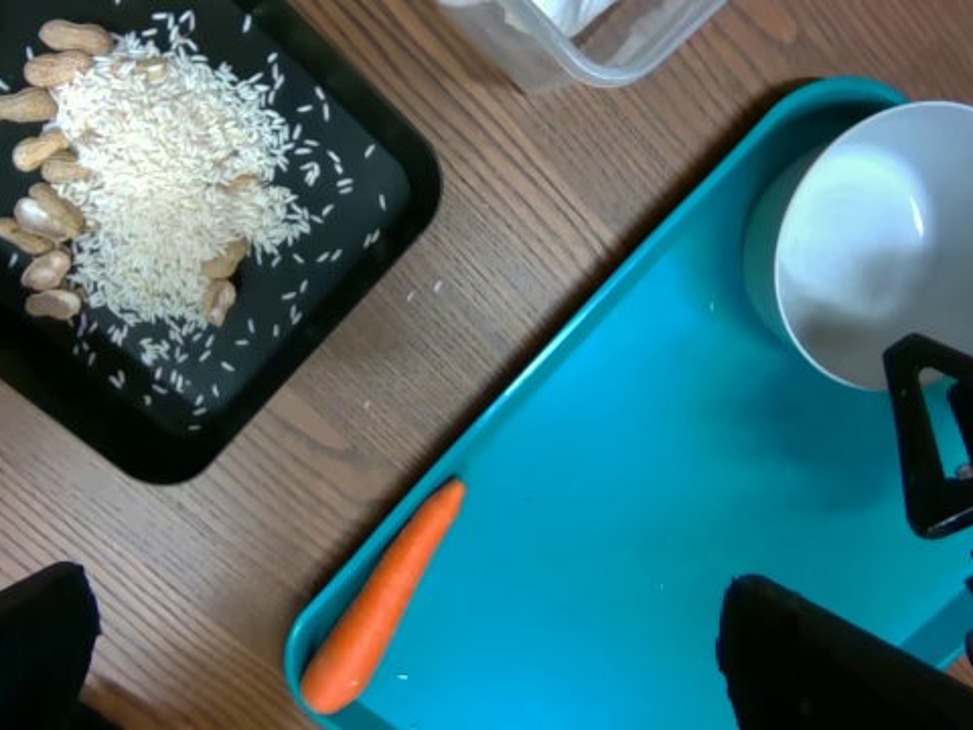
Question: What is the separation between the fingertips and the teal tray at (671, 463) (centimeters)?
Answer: The teal tray at (671, 463) sits 28 centimeters from the gripper's fingertips.

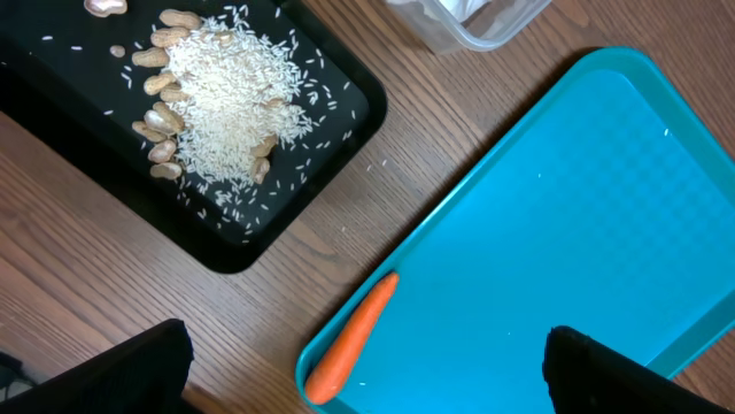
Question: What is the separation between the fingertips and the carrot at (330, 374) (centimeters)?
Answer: The carrot at (330, 374) sits 25 centimeters from the gripper's fingertips.

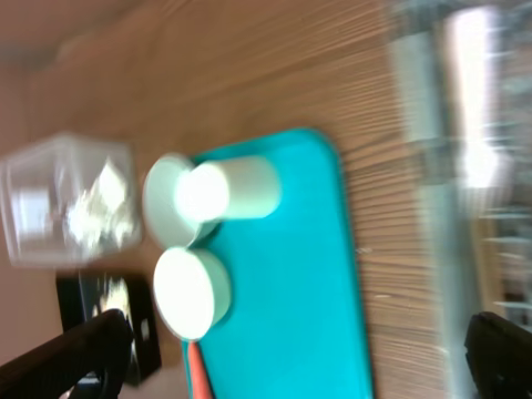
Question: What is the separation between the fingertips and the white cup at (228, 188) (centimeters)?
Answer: The white cup at (228, 188) sits 28 centimeters from the gripper's fingertips.

